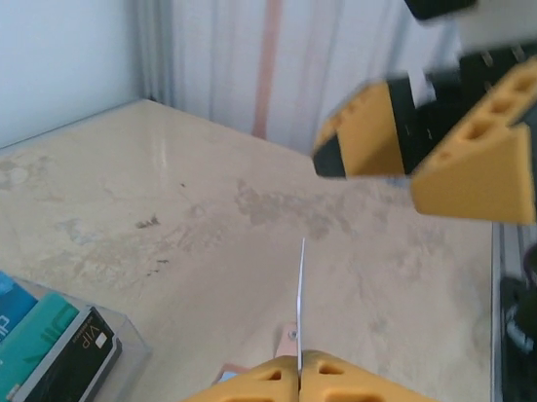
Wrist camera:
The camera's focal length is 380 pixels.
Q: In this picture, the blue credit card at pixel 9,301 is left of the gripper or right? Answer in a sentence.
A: Aligning the TCP with the blue credit card at pixel 9,301 requires a shift to the left.
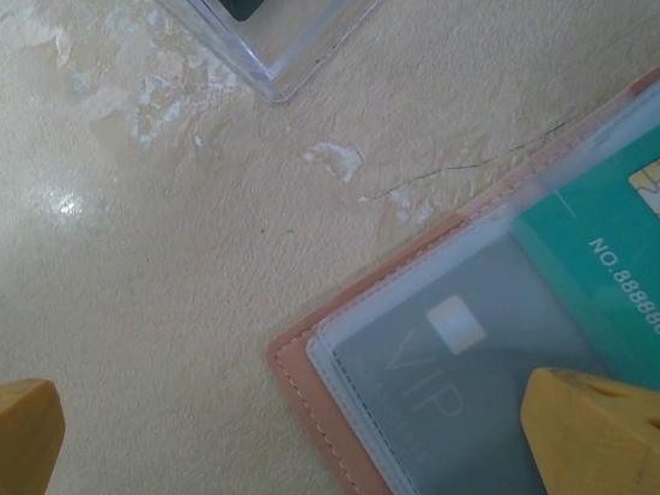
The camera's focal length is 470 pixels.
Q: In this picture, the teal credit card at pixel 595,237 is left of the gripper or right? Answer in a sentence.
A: Aligning the TCP with the teal credit card at pixel 595,237 requires a shift to the right.
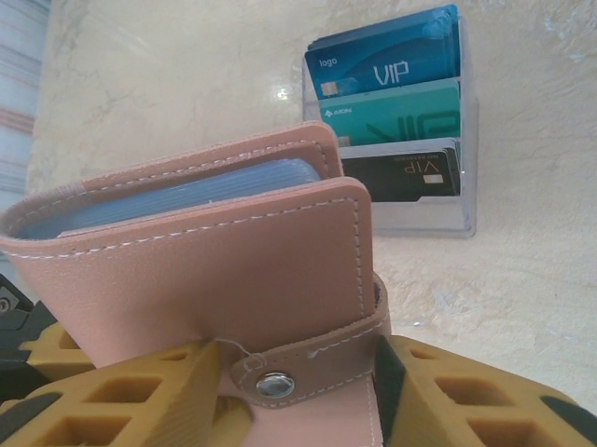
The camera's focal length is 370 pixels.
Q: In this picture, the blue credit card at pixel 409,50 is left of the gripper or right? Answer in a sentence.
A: Aligning the TCP with the blue credit card at pixel 409,50 requires a shift to the right.
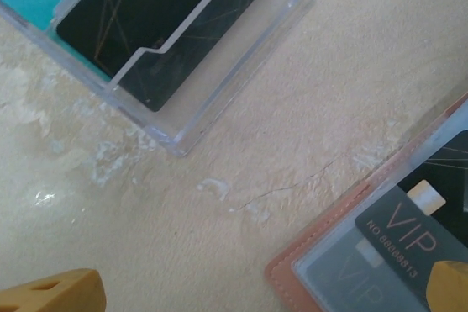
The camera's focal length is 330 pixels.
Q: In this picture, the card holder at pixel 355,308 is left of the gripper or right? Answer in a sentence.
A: Aligning the TCP with the card holder at pixel 355,308 requires a shift to the right.
